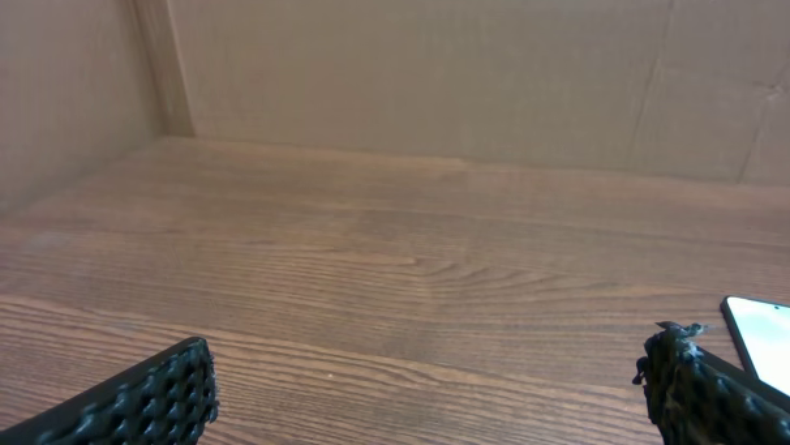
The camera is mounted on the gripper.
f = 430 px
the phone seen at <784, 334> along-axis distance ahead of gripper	0.17 m
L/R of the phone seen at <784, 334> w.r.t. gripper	right
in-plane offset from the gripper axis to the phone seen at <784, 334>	right: 0.28 m, down: 0.15 m
